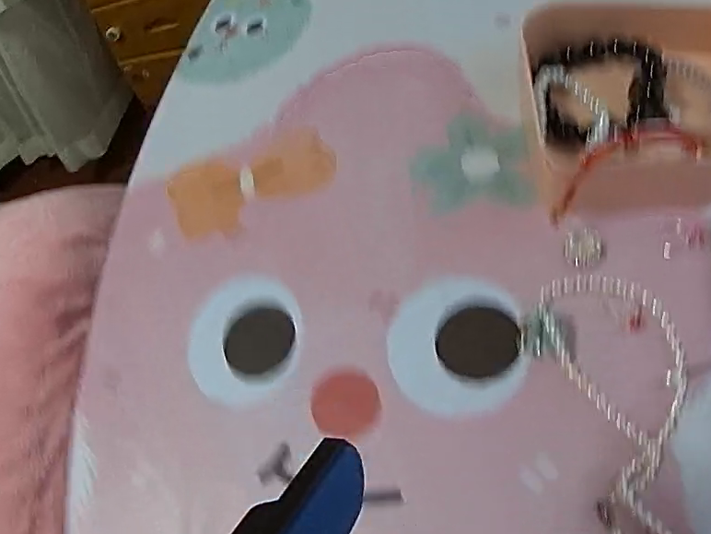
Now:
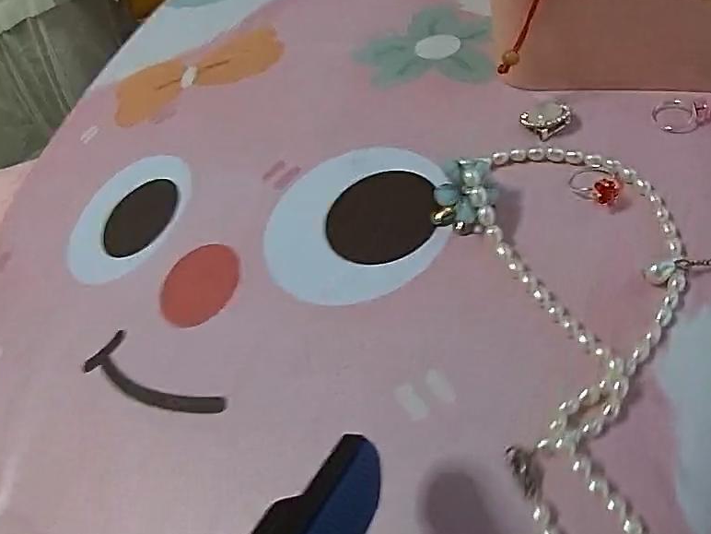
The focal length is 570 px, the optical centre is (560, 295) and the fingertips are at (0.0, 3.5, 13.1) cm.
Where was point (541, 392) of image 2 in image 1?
[608, 465]
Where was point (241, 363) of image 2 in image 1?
[402, 464]
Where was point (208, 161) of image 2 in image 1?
[307, 286]
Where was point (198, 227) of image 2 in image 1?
[323, 351]
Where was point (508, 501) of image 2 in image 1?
out of view
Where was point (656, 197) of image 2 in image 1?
[665, 316]
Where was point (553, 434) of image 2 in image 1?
[619, 492]
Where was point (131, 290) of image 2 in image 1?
[278, 408]
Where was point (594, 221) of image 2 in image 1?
[625, 338]
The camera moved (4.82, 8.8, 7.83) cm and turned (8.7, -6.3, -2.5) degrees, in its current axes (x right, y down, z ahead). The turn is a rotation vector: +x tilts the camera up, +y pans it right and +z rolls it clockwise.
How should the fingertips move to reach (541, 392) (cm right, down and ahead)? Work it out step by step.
Match in image 1: (608, 465)
Lens distortion: small
With the camera's turn undone = (608, 465) rotated by (-8.7, 6.3, 2.5) degrees = (667, 572)
Shift in y = 572 - 392 = 180 px
Pixels from centre = 572 - 295 = 277 px
Depth = (focal length × move down - pixels from centre × move ahead) / shift = (570 × 8.8 - 277 × 7.83) / 180 = (5016 - 2168.91) / 180 = 2847.09 / 180 = 15.8 cm
Right of the camera = (x - centre x) × depth / focal length = (541 - 560) × 15.8 / 570 = -0.5 cm
Down from the camera = (y - centre y) × depth / focal length = (392 - 295) × 15.8 / 570 = 2.7 cm
From the fingertips = (right, down, depth) - fingertips = (-0.5, 2.7, 15.8) - (0.0, 3.5, 13.1) = (-0.5, -0.8, 2.7) cm
Between the fingers? no
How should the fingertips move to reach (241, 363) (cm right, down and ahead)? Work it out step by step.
Match in image 1: (402, 464)
Lens distortion: too large to triangulate
Depth ≈ 15.1 cm
Right of the camera ≈ -9.6 cm
Down from the camera ≈ 2.0 cm
From the fingertips = (right, down, depth) - fingertips = (-9.6, 2.0, 15.1) - (0.0, 3.5, 13.1) = (-9.6, -1.5, 2.0) cm
Between the fingers? no
